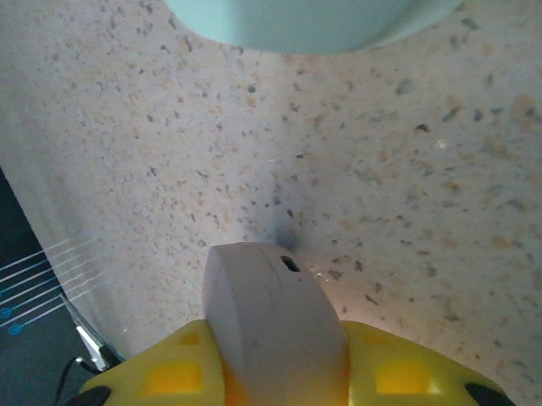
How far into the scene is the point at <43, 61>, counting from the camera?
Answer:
About 0.21 meters.
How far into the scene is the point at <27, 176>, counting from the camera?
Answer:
About 0.41 meters.
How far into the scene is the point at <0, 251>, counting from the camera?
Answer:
About 0.63 meters.
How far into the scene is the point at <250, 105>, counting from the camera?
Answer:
About 0.10 meters.
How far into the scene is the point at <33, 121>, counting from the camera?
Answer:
About 0.29 meters.
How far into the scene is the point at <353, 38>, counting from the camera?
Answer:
About 0.05 meters.
